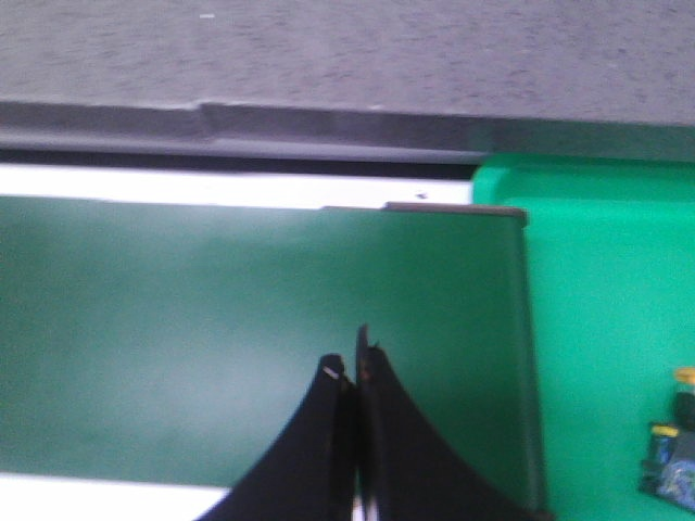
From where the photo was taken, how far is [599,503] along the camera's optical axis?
0.306 metres

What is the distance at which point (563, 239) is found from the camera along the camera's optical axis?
1.183 ft

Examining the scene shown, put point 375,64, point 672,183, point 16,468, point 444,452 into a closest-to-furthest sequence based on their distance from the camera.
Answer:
point 444,452 → point 16,468 → point 375,64 → point 672,183

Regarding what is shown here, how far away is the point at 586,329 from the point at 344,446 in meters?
0.299

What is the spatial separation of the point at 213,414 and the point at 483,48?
242 millimetres

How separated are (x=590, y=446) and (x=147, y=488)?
0.245 m

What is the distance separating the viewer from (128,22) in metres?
0.307

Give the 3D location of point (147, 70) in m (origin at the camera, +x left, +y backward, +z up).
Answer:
(0.108, -0.296, 0.098)

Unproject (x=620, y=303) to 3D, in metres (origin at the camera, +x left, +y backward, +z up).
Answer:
(-0.178, -0.347, -0.036)

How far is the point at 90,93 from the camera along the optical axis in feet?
0.954

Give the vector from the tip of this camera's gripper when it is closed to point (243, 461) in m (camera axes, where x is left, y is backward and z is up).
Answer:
(0.050, -0.135, -0.068)

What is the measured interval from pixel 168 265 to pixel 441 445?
0.232 m

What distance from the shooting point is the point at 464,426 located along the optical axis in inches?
10.11

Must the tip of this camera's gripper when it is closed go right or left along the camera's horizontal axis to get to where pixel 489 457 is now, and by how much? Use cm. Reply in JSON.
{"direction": "right", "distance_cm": 6.5}

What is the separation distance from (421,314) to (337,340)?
0.045 metres

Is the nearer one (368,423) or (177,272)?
(368,423)

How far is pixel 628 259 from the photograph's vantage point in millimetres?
356

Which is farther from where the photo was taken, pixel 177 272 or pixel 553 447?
pixel 553 447

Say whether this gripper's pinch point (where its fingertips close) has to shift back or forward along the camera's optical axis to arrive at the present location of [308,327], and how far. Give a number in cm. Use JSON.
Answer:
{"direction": "forward", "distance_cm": 15.6}

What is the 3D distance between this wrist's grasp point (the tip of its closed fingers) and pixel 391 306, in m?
0.161

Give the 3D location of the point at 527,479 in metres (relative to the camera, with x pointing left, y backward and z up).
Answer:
(-0.085, -0.249, -0.107)

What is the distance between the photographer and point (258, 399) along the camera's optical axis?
0.261 metres

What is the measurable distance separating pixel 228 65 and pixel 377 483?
10.62 inches

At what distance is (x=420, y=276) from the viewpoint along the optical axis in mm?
281

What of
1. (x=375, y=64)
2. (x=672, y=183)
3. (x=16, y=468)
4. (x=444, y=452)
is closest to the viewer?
(x=444, y=452)

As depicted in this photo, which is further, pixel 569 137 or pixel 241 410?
pixel 569 137

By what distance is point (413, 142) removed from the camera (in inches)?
12.37
